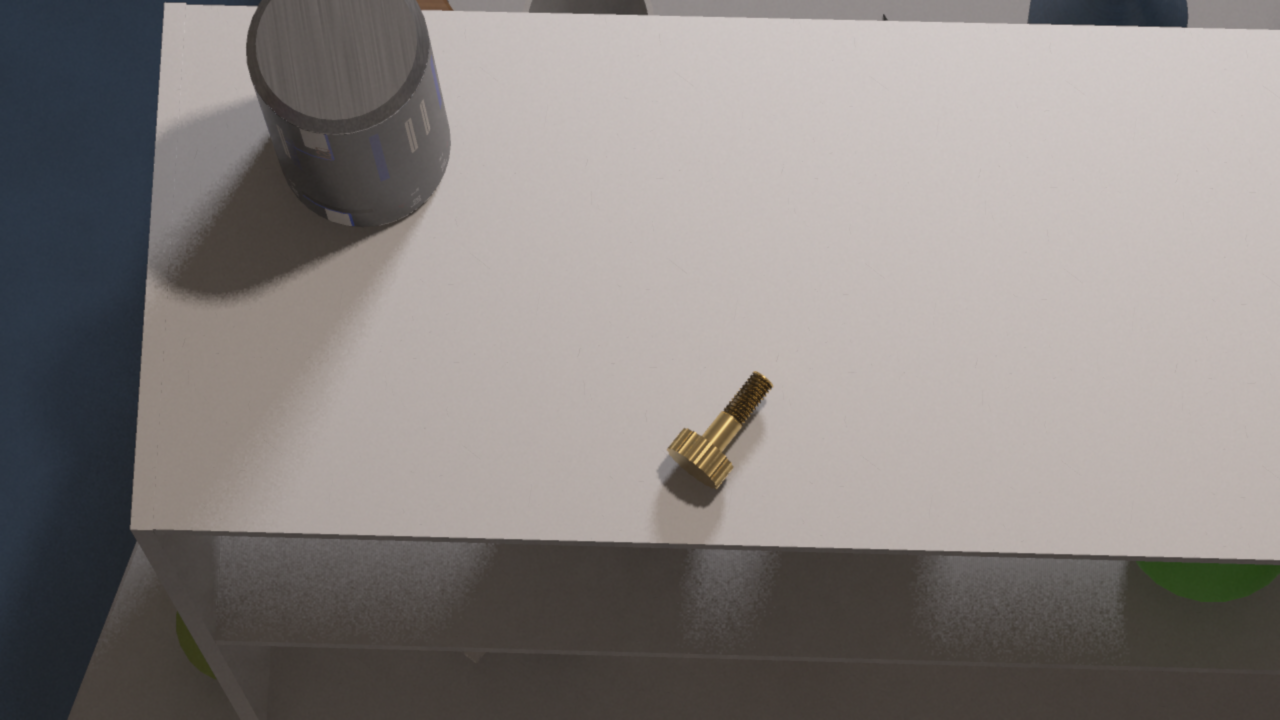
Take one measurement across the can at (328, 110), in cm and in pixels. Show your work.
True size ≈ 6.4 cm
Opposite edges: (266, 124), (439, 86)
Apparent size = √((439 − 266)² + (124 − 86)²) = 177 px
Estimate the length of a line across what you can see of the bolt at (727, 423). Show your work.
True size ≈ 4.7 cm
Opposite edges: (689, 472), (765, 377)
Apparent size = √((765 − 689)² + (472 − 377)²) = 122 px
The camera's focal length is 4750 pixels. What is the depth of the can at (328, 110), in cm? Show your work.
Distance = focal length × true size ÷ apparent size = 4750 × 6.4 ÷ 177 = 171.8 cm
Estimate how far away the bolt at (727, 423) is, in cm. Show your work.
Distance = focal length × true size ÷ apparent size = 4750 × 4.7 ÷ 122 = 183.0 cm
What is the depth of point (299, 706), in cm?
217.2
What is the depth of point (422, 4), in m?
2.379
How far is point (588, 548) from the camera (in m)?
1.982
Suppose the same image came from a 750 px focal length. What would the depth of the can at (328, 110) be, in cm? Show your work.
Distance = focal length × true size ÷ apparent size = 750 × 6.4 ÷ 177 = 27.1 cm
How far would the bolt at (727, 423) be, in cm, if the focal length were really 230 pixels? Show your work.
Distance = focal length × true size ÷ apparent size = 230 × 4.7 ÷ 122 = 8.9 cm
